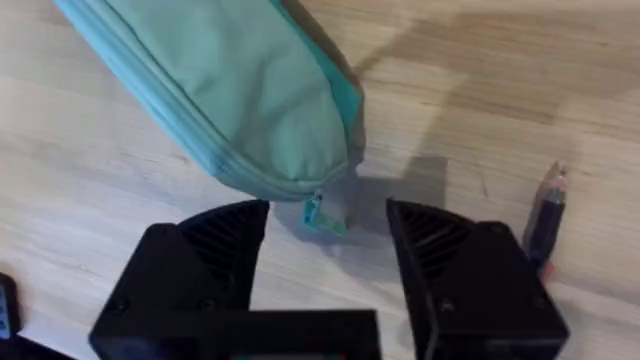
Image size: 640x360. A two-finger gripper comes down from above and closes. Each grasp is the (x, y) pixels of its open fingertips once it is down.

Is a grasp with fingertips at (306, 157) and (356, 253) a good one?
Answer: Yes

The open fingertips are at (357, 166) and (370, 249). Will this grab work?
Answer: No

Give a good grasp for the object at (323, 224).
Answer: [[295, 214], [359, 205]]

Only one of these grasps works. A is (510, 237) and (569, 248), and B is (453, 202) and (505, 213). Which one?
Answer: A

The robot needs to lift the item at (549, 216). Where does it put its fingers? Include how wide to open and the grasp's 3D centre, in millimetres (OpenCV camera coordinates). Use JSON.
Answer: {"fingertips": [[508, 230], [573, 239]], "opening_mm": 34, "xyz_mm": [125, 35, 212]}

